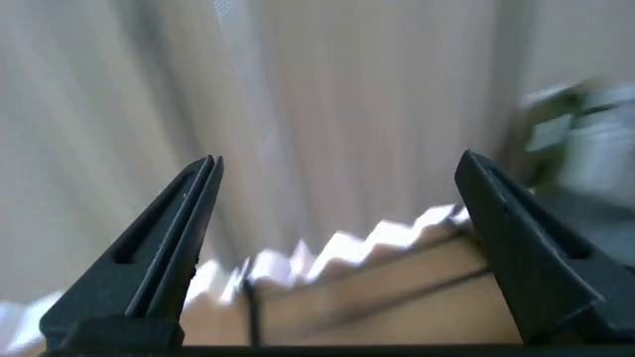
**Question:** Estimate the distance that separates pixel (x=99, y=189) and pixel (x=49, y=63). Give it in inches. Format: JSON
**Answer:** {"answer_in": 13.7}

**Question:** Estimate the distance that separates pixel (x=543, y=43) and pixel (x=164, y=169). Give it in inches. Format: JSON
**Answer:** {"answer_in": 43.5}

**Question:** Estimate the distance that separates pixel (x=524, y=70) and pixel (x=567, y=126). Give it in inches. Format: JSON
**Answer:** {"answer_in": 11.5}

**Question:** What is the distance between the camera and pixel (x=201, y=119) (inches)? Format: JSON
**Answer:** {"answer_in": 33.7}

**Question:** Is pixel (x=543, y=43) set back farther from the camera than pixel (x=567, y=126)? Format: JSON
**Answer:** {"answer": true}

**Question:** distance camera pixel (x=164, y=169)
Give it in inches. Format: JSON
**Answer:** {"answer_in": 35.3}

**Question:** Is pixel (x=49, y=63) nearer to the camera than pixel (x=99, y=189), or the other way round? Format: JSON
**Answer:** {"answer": "pixel (x=49, y=63)"}

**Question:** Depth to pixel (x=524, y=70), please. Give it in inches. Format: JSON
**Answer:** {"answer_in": 37.1}

